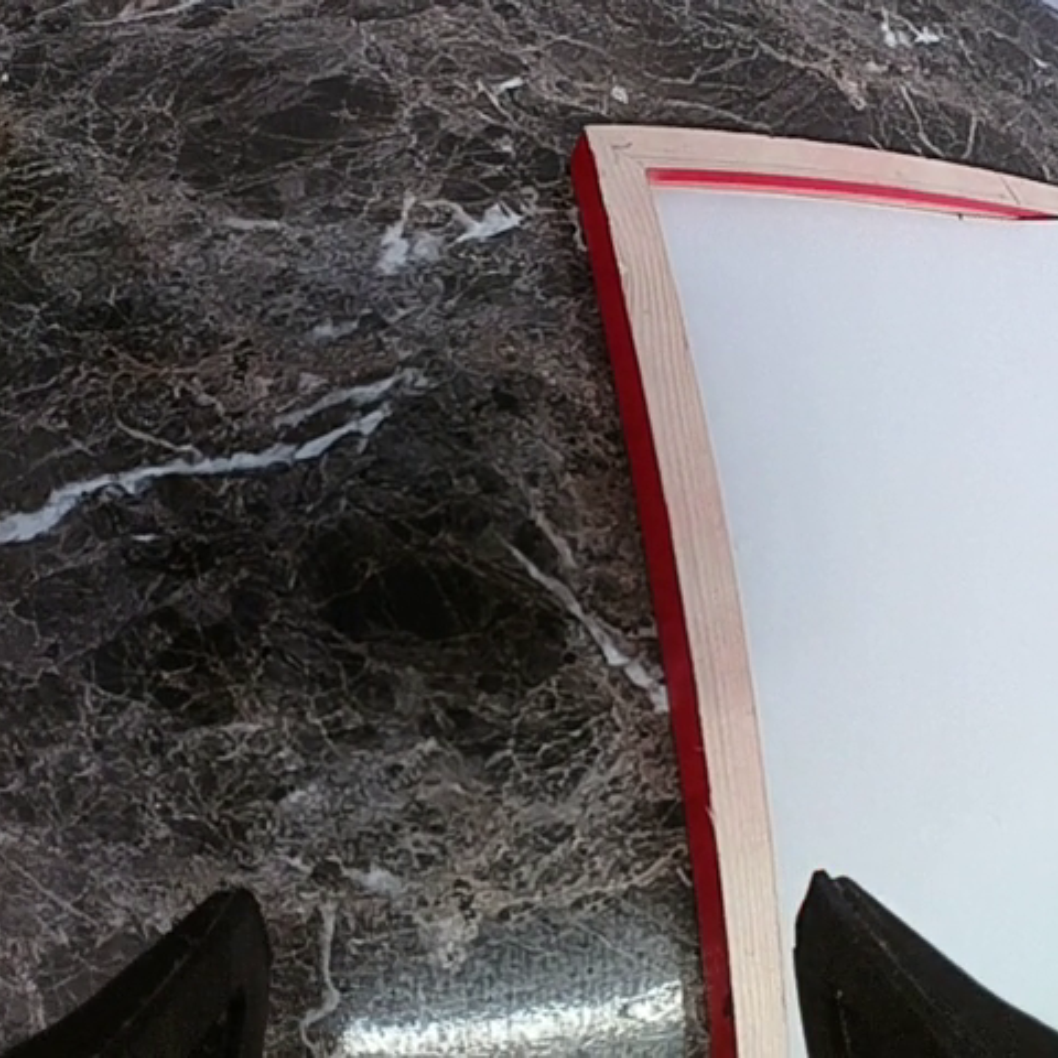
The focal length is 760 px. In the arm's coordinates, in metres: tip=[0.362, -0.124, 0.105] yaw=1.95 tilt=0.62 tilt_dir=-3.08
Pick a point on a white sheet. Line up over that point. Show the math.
White sheet: pixel (973, 417)
Spot straight below the gripper: (454, 809)
Gap right in the image ≈ 0.180 m
Gap up in the image ≈ 0.112 m
Image right, in the arm's axes = (cos(yaw), sin(yaw)) = (cos(1.95), sin(1.95)) = (-0.370, 0.929)
Image up, in the arm's axes = (-sin(yaw), cos(yaw)) = (-0.929, -0.370)
Move = gap right · image right + gap up · image up = 0.180 · (-0.370, 0.929) + 0.112 · (-0.929, -0.370) = (-0.171, 0.126) m
New position = tip + move = (0.362, -0.124) + (-0.171, 0.126) = (0.191, 0.002) m
Length of the move = √((-0.171)² + 0.126²) = 0.212 m
Lined up already (within 0.02 m)? 0.212 ≥ 0.02, so no
